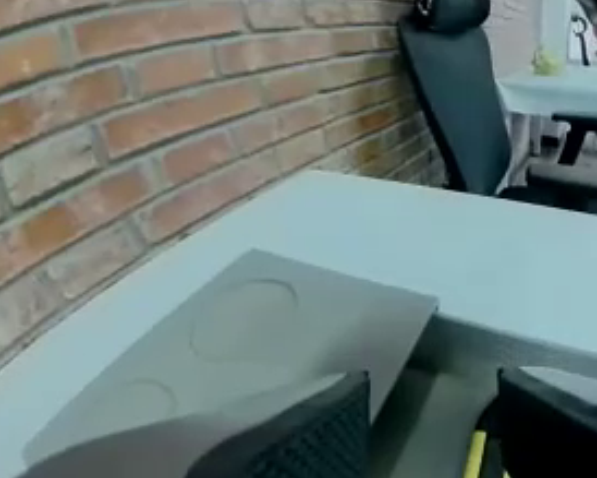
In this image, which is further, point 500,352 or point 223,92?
point 223,92

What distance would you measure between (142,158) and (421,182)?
736 millimetres

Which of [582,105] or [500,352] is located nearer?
[500,352]

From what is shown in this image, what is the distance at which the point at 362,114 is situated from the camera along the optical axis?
0.67 meters

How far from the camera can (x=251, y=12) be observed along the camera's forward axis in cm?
45.0

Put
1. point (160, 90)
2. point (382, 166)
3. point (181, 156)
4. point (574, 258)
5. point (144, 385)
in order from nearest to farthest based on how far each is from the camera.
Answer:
point (144, 385) < point (574, 258) < point (160, 90) < point (181, 156) < point (382, 166)

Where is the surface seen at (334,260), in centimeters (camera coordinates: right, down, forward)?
(3.7, 2.3, 35.4)

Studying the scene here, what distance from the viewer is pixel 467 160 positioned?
2.185 feet

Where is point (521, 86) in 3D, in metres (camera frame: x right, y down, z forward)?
(0.874, -0.648, 1.049)

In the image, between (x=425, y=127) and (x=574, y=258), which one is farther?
(x=425, y=127)

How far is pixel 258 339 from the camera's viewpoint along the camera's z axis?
0.722 feet

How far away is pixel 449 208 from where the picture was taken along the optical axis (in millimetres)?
381

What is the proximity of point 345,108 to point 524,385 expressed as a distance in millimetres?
638

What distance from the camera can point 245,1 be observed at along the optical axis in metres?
0.44

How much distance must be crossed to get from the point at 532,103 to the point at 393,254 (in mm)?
1243

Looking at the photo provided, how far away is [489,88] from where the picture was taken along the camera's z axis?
77.1 centimetres

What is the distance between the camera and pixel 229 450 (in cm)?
6.4

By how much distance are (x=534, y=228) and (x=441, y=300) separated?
0.523 feet

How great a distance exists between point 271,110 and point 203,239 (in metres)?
0.22

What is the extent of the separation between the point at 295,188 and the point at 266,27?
25.6 cm

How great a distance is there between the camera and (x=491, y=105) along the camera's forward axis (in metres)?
0.77

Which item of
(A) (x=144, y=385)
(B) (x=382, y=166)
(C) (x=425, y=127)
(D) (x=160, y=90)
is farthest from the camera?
(C) (x=425, y=127)

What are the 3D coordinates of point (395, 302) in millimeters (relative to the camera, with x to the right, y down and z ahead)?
(62, 43, 211)
